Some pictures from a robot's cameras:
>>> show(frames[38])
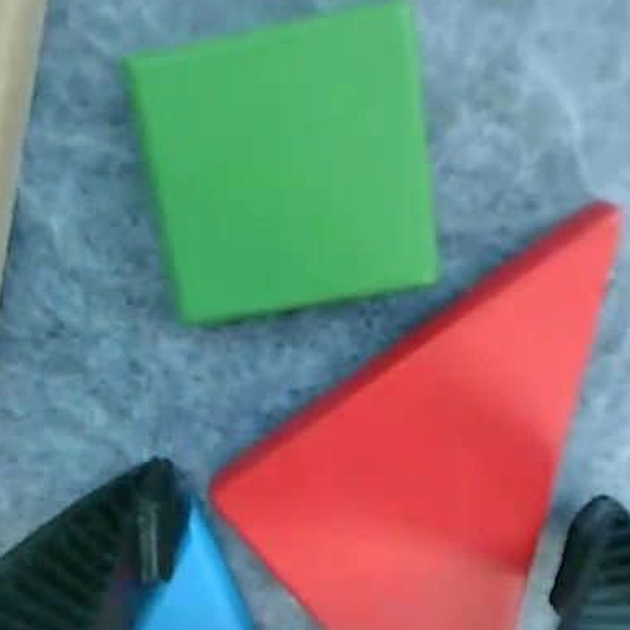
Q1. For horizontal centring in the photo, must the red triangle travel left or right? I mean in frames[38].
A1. left

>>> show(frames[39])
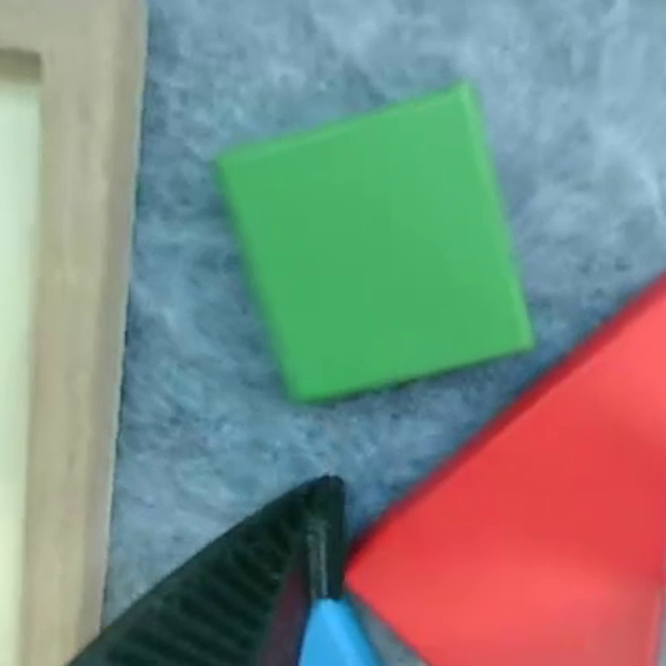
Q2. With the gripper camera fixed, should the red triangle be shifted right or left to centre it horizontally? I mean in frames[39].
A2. left

